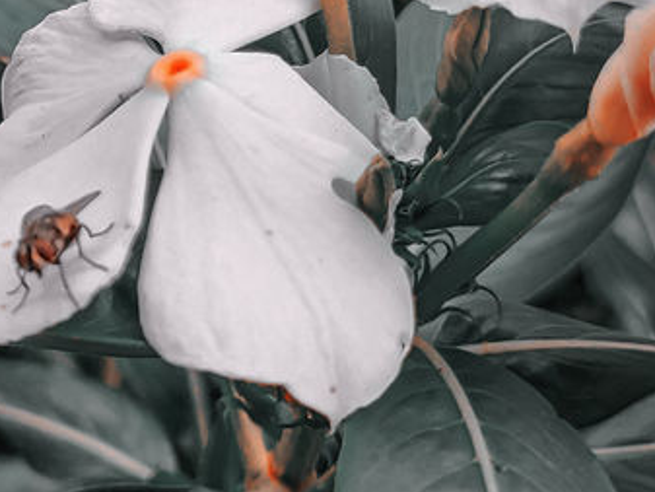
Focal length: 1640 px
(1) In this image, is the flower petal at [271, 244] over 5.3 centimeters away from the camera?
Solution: Yes.
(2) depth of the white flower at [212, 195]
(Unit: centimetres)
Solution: 12.2 centimeters, roughly.
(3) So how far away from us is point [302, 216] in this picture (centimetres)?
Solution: Around 12.1 centimeters.
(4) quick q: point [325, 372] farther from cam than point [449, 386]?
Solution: No.
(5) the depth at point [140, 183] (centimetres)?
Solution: Roughly 12.5 centimeters.
